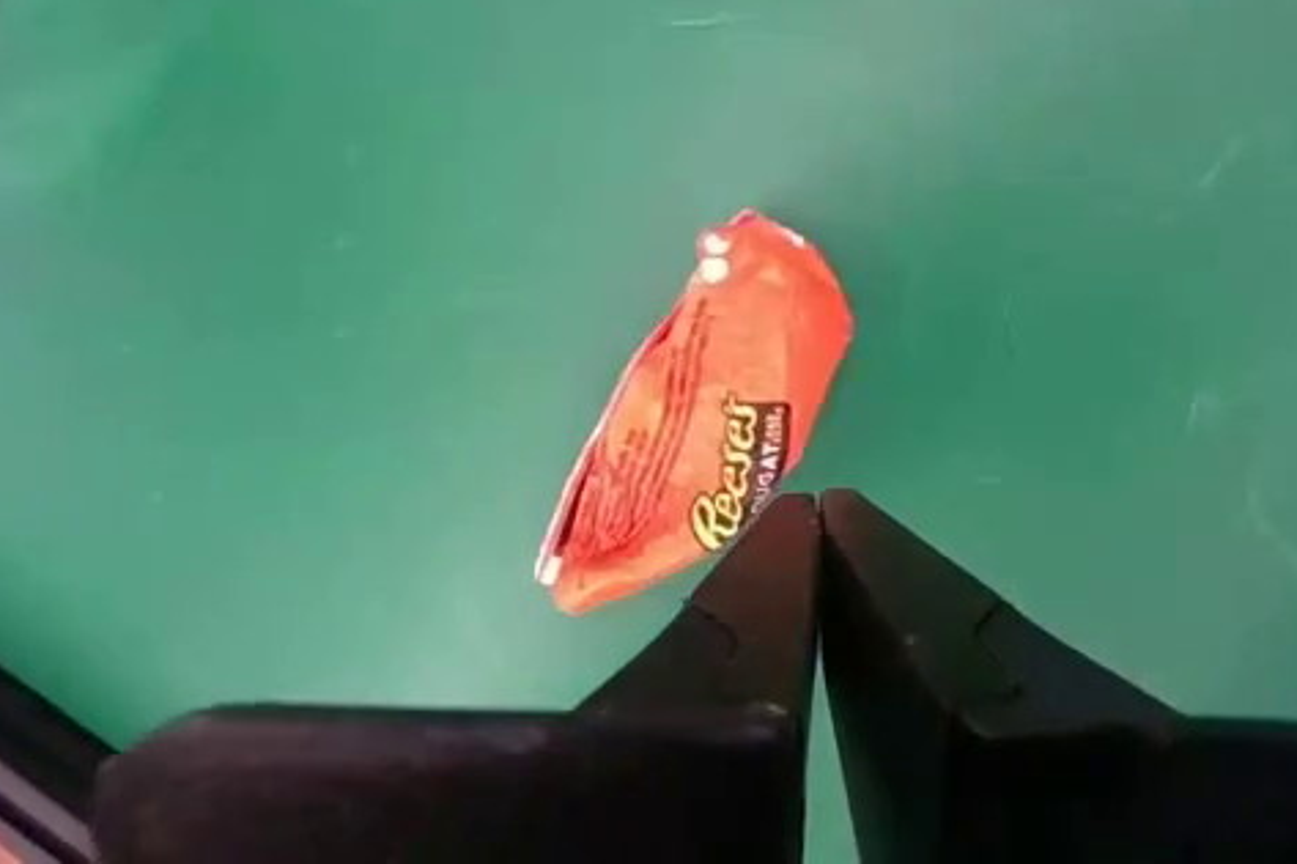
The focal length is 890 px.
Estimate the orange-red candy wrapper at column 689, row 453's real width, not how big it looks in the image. ~32 millimetres
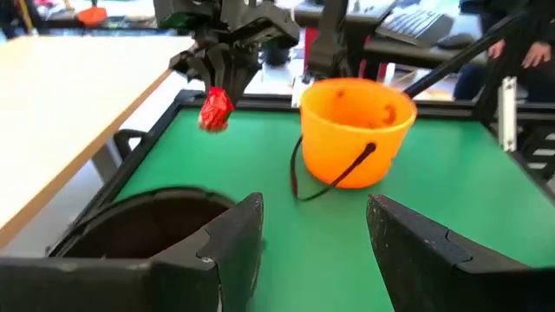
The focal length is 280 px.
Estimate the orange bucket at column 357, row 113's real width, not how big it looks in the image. ~151 millimetres
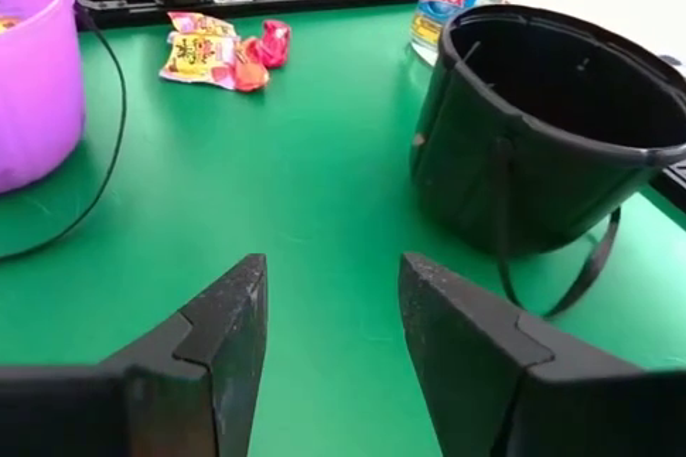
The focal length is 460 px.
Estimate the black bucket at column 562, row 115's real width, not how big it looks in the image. ~142 millimetres
